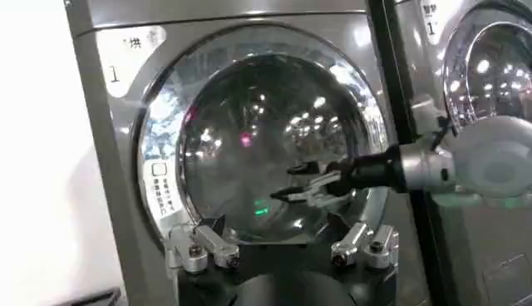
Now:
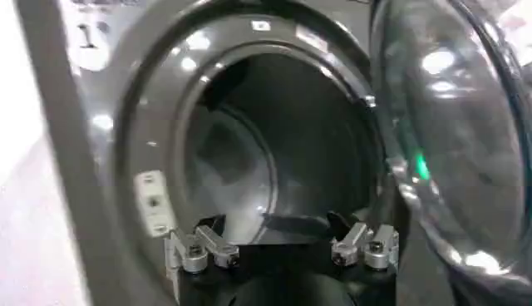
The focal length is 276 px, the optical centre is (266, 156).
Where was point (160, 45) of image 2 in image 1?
[164, 74]
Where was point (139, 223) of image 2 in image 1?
[146, 200]
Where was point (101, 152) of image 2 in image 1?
[124, 152]
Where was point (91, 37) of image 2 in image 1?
[116, 74]
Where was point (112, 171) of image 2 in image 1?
[130, 165]
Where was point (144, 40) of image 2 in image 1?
[153, 71]
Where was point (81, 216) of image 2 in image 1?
[112, 192]
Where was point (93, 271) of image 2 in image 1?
[120, 227]
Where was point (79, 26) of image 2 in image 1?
[110, 66]
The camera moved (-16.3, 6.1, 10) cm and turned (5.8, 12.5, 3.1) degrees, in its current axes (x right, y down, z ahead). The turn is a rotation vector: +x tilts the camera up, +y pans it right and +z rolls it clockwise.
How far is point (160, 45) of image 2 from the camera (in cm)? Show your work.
Match in image 1: (164, 74)
Lens distortion: small
With the camera's turn undone = (164, 74) rotated by (-5.8, -12.5, -3.1) degrees = (88, 104)
Shift in x = 88 - 160 = -72 px
Pixels from centre = 88 - 266 = -178 px
Depth = (focal length · move right - pixels from centre · move ahead) / shift = (276 · (-16.3) - (-178) · 10) / (-72) = (-4498.8 - (-1780)) / (-72) = -2718.8 / (-72) = 37.8 cm
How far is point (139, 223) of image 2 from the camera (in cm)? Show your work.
Match in image 1: (146, 200)
Lens distortion: small
With the camera's turn undone = (146, 200) rotated by (-5.8, -12.5, -3.1) degrees = (65, 247)
Shift in x = 65 - 139 = -74 px
Pixels from centre = 65 - 266 = -201 px
Depth = (focal length · move right - pixels from centre · move ahead) / shift = (276 · (-16.3) - (-201) · 10) / (-74) = (-4498.8 - (-2010)) / (-74) = -2488.8 / (-74) = 33.6 cm
